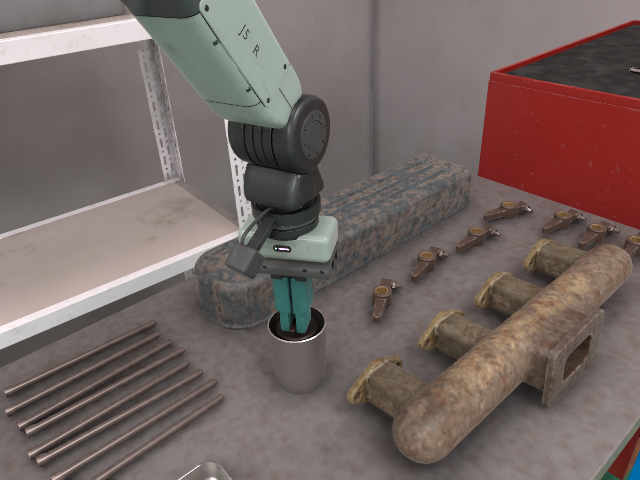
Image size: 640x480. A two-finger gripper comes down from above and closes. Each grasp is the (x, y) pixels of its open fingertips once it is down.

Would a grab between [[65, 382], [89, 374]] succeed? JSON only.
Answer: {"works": false, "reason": "too_narrow"}

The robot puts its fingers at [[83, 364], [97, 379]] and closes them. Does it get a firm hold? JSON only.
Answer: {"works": true}

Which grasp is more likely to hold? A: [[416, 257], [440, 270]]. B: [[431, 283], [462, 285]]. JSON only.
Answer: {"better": "A", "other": "misses"}

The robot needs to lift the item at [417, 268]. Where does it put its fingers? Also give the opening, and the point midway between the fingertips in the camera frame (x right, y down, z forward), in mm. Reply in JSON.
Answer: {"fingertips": [[410, 260], [436, 273]], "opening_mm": 51, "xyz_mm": [160, 42, 852]}

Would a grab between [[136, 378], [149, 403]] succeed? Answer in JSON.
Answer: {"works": false, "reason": "finger_hits_object"}

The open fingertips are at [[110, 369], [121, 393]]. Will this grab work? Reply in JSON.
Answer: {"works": true}

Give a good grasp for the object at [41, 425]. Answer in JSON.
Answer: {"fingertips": [[98, 375], [115, 398]]}

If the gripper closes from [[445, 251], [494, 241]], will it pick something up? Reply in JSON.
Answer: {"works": true}

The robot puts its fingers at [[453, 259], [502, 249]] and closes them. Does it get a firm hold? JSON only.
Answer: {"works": false, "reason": "misses"}

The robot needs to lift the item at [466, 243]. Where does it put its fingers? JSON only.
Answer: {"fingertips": [[455, 242], [489, 242]]}

